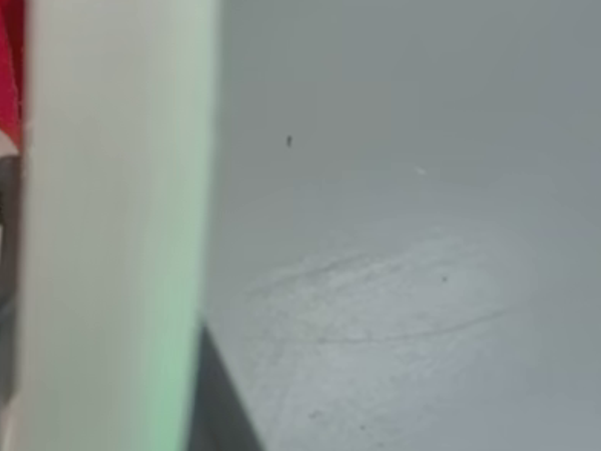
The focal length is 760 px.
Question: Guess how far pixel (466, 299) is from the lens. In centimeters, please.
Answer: Its depth is about 30 cm.

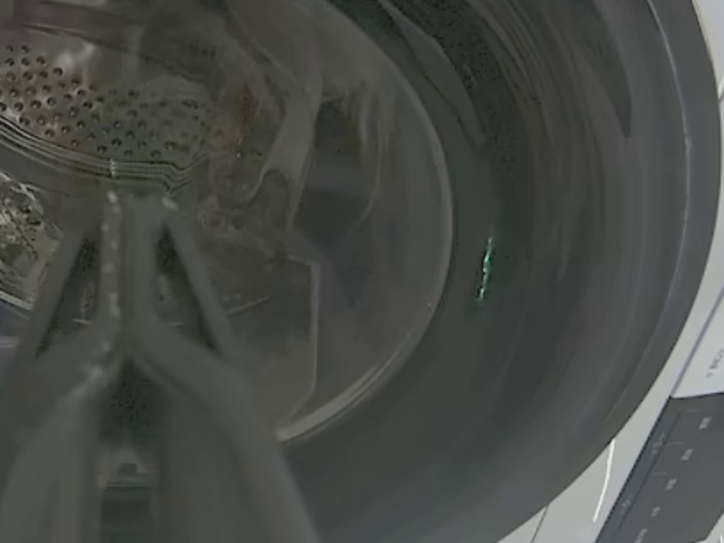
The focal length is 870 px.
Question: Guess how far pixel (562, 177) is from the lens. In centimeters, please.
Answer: Its depth is about 36 cm.

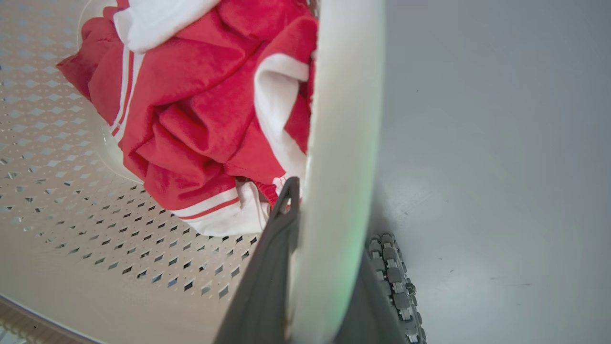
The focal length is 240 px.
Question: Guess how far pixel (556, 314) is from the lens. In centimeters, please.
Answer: Its depth is about 44 cm.

